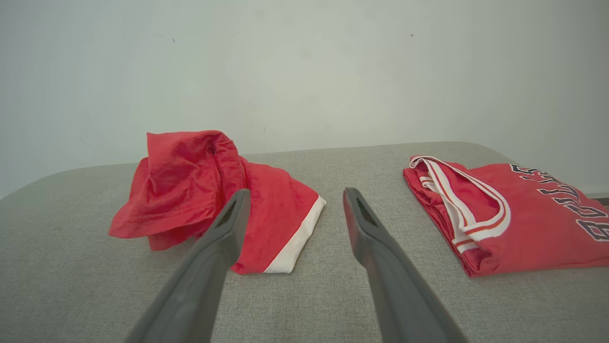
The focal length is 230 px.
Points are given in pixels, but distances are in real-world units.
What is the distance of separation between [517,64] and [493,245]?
0.60 meters

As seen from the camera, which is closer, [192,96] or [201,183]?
[201,183]

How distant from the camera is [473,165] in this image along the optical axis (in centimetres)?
37.7

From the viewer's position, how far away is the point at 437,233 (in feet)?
0.81

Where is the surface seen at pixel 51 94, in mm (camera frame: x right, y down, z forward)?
(-734, -272, 623)

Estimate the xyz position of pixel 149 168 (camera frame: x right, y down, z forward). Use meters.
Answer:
(-0.135, -0.017, 0.197)

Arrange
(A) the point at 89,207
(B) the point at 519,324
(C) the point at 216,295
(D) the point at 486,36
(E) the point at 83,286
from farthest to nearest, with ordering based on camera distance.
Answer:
1. (D) the point at 486,36
2. (A) the point at 89,207
3. (E) the point at 83,286
4. (B) the point at 519,324
5. (C) the point at 216,295

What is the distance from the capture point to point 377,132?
0.64m

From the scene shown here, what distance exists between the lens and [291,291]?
8.23 inches

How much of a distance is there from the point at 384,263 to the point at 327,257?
0.17 metres

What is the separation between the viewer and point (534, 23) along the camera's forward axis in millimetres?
484

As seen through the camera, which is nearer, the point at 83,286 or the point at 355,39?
the point at 83,286

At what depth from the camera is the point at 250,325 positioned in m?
0.19

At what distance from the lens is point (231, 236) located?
0.272 feet

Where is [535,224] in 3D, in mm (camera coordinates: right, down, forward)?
(226, 35, 215)

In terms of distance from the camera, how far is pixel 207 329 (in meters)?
0.06

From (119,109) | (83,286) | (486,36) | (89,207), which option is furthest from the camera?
(119,109)

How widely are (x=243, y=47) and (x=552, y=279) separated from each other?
0.67 m

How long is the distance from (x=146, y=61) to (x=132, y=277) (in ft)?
1.92

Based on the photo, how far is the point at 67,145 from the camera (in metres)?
0.70

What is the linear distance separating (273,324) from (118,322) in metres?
0.14

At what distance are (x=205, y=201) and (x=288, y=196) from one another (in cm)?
8.8

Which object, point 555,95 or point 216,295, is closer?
point 216,295
